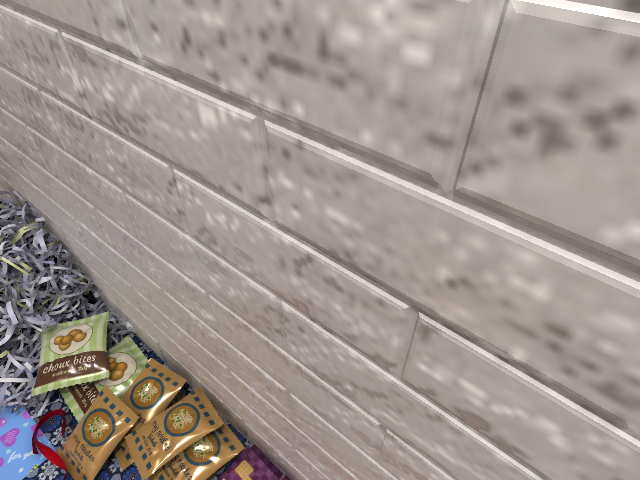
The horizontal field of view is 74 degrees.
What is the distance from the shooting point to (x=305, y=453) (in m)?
0.50

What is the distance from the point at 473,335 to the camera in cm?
20.0

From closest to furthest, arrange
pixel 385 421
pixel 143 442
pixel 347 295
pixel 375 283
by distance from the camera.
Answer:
1. pixel 375 283
2. pixel 347 295
3. pixel 385 421
4. pixel 143 442

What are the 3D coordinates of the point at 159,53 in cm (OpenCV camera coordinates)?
(-9.1, -10.6, 23.9)

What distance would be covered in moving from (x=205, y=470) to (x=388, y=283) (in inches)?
20.46

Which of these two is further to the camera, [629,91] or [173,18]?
[173,18]

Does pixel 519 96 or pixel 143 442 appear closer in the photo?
pixel 519 96

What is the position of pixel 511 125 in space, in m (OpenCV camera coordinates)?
(0.061, -0.037, 0.135)

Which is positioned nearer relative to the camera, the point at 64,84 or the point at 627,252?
the point at 627,252

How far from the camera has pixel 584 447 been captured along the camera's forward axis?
0.19 meters

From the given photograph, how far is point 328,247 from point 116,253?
16.69 inches

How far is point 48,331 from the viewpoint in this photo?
0.73 metres

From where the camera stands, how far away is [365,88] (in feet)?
0.53

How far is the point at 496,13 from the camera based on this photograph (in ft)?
0.40

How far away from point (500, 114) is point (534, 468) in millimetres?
196

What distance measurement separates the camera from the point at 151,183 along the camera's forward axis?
13.79 inches

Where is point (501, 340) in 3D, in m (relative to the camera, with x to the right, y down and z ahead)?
(0.082, 0.045, 0.190)

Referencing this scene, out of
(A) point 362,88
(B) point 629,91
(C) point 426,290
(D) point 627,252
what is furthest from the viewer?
(C) point 426,290

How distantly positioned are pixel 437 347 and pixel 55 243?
29.72 inches

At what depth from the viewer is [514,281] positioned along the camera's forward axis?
0.17 m

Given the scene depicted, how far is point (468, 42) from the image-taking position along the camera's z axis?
0.13 metres

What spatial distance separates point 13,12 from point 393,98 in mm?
358

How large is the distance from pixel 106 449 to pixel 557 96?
28.14 inches
